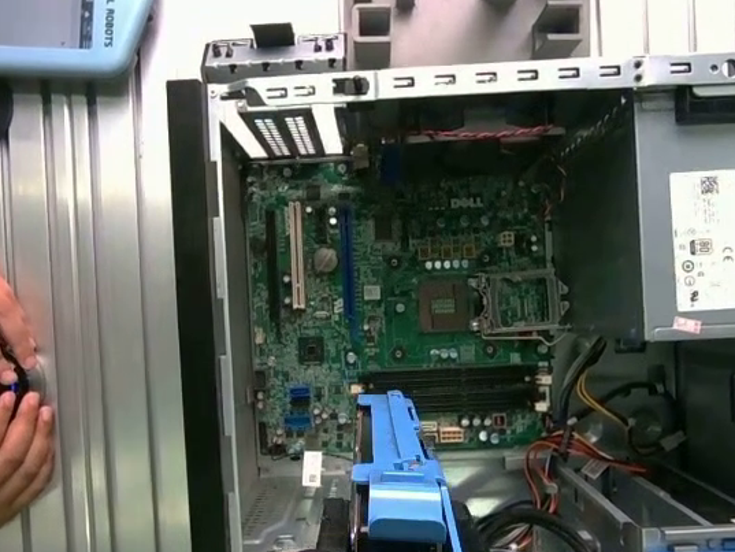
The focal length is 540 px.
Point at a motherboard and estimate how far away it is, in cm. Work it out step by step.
Position in the image: (416, 289)
Edges: (252, 310), (561, 300)
Size in pixels = √((561 − 252)² + (310 − 300)²) = 309 px
Actual size ≈ 24.7 cm
Distance from the camera = focal length × actual size ÷ size in pixels = 540 × 24.7 ÷ 309 = 43.2 cm
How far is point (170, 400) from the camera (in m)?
0.470
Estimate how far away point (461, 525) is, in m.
0.133
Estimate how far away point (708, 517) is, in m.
0.324
